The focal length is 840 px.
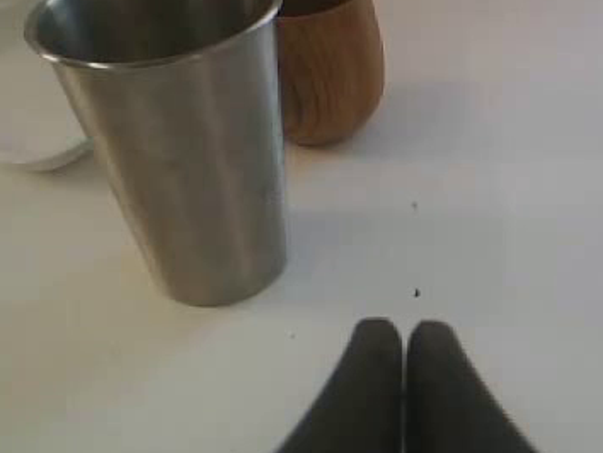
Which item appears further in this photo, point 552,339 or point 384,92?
point 384,92

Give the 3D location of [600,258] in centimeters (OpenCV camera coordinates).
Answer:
(12.5, 1.3, 34.3)

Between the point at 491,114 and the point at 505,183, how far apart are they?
0.204 feet

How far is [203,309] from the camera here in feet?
1.162

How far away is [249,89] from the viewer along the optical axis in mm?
288

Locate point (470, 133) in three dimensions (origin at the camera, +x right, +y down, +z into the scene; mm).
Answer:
(88, -48, 428)

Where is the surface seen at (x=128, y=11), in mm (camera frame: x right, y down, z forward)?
(-65, -82, 324)

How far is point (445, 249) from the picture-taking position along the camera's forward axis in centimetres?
36.1

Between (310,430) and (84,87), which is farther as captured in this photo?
(84,87)

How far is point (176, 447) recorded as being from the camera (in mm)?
302

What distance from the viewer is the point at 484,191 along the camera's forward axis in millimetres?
389

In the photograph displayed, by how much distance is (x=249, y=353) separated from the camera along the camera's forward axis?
1.085 ft

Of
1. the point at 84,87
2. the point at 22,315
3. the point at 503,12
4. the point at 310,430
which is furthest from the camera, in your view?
the point at 503,12

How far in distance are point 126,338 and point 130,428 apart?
4.6 cm

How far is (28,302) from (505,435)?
31.8cm

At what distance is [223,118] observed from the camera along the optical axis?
28.7 centimetres

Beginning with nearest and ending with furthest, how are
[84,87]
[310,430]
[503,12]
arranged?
[310,430] < [84,87] < [503,12]

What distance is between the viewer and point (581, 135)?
0.413 m

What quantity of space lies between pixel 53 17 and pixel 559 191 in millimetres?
227

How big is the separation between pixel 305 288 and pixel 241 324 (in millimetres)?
31

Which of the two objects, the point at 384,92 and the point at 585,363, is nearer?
the point at 585,363

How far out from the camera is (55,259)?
1.289 ft

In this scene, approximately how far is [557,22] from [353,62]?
184mm
